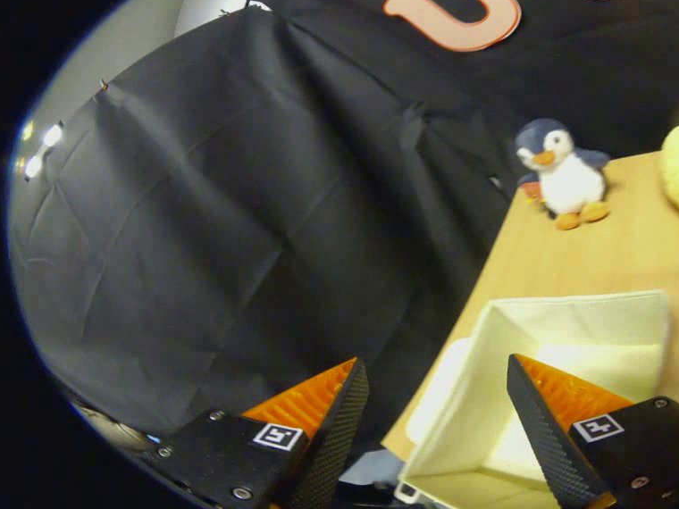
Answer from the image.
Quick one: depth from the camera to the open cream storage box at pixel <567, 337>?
26.5 centimeters
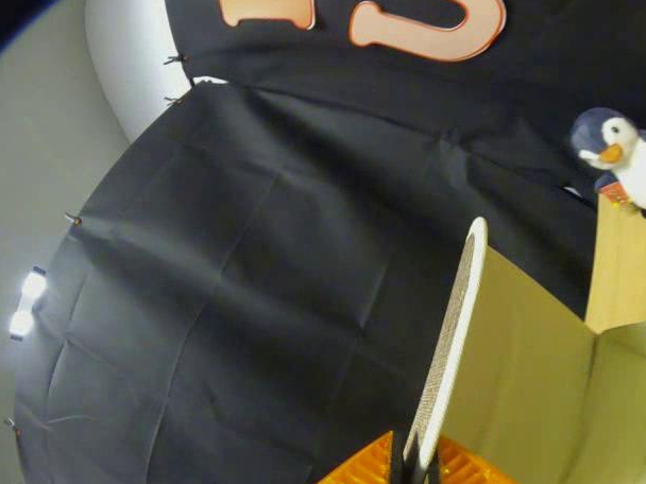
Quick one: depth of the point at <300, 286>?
87.3 centimeters
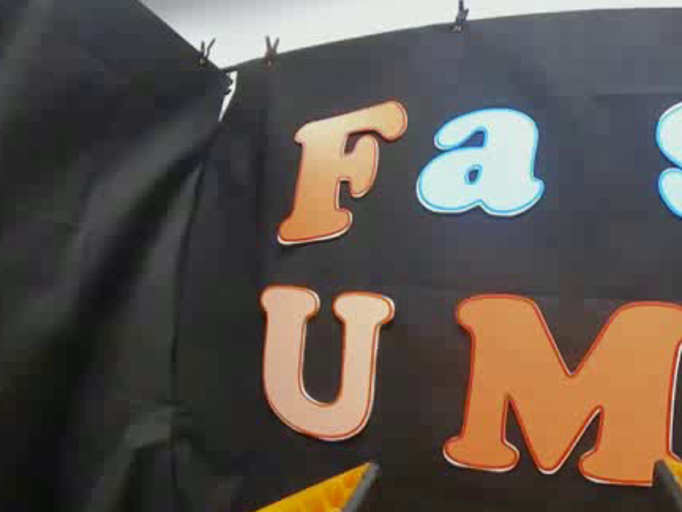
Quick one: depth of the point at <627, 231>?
73.0 centimeters
